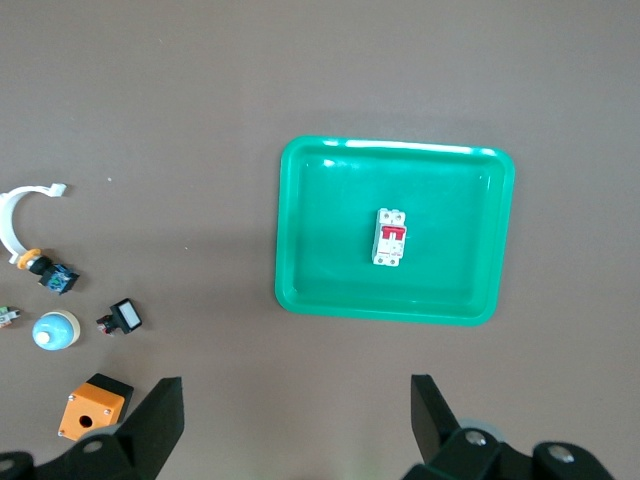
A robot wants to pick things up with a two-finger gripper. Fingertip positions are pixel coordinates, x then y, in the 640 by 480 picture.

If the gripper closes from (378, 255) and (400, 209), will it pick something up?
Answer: No

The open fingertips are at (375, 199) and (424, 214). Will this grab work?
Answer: No

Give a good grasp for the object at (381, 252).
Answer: [[368, 234], [409, 239]]

